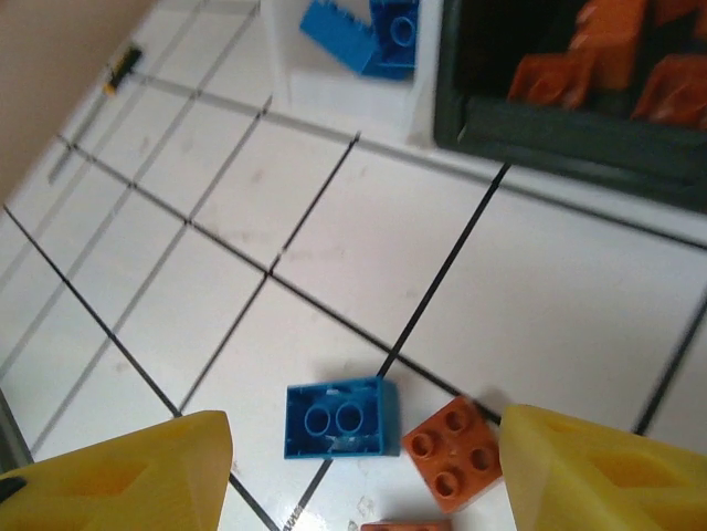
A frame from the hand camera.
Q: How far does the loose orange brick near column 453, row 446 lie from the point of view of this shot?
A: approx. 16.5 centimeters
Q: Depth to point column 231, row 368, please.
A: approx. 25.5 centimeters
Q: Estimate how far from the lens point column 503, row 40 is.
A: approx. 20.5 centimeters
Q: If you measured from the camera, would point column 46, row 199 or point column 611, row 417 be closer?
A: point column 611, row 417
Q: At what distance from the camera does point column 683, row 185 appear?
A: approx. 14.9 centimeters
